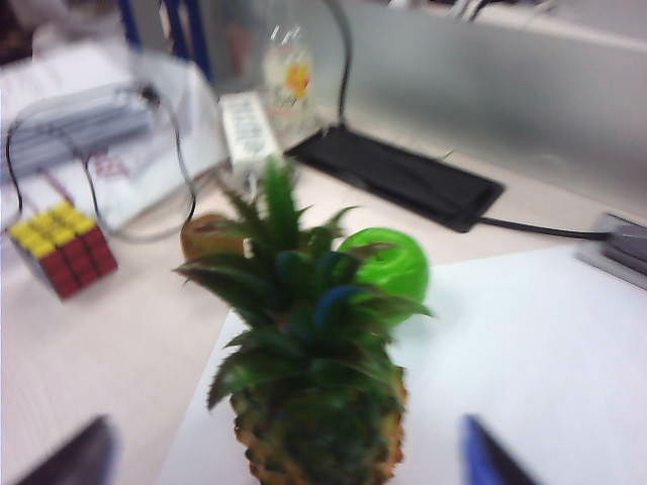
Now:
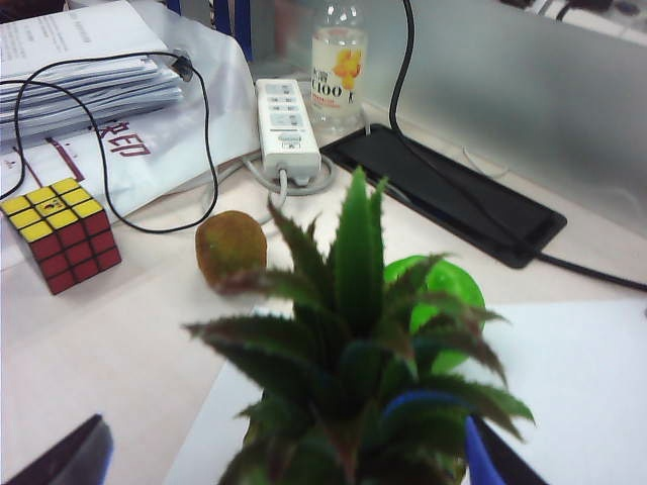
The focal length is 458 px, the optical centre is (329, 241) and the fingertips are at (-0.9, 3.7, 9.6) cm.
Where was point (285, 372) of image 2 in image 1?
[243, 290]
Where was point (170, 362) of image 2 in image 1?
[172, 341]
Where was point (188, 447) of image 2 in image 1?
[194, 406]
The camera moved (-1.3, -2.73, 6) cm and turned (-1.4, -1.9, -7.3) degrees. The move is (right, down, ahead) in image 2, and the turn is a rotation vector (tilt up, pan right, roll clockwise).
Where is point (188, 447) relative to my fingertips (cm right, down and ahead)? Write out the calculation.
In image 1: (194, 406)
Lens distortion: small
Without the rotation = (194, 406) rotated by (1.4, 1.9, 7.3) degrees = (193, 375)
Shift in y = 375 - 447 = -72 px
Pixels from centre = 375 - 241 = 134 px
Depth = (focal length × move down - pixels from centre × move ahead) / shift = (458 × (-2.73) - 134 × 6) / (-72) = (-1250.34 - 804) / (-72) = -2054.34 / (-72) = 28.5 cm
Right of the camera = (x - centre x) × depth / focal length = (188 - 329) × 28.5 / 458 = -8.8 cm
Down from the camera = (y - centre y) × depth / focal length = (447 - 241) × 28.5 / 458 = 12.8 cm
Offset = (right, down, depth) - fingertips = (-8.8, 12.8, 28.5) - (-0.9, 3.7, 9.6) = (-7.9, 9.1, 18.9) cm
Between the fingers? no
